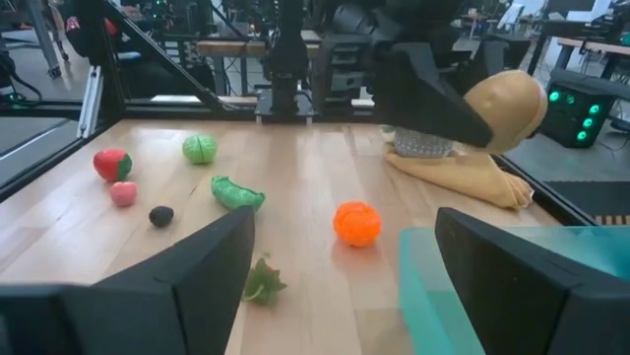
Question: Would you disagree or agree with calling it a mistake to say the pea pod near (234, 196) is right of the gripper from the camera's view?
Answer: Agree.

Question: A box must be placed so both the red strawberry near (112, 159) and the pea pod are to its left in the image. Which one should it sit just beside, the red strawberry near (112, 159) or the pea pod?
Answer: The pea pod.

